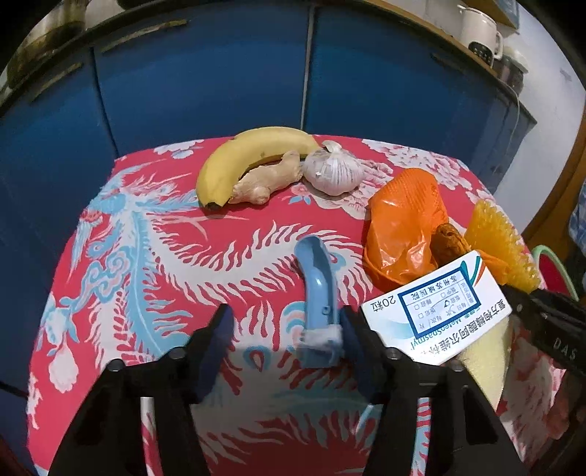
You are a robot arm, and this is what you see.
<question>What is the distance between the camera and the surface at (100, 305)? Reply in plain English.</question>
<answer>The depth is 11.8 centimetres.</answer>
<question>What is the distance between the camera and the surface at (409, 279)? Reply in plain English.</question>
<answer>The depth is 12.4 centimetres.</answer>
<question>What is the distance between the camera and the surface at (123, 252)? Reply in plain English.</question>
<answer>The depth is 14.9 centimetres.</answer>
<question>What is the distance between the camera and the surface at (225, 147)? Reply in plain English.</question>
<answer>The depth is 18.1 centimetres.</answer>
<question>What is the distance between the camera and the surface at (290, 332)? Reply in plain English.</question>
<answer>The depth is 12.1 centimetres.</answer>
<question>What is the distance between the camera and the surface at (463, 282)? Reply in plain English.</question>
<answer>The depth is 10.2 centimetres.</answer>
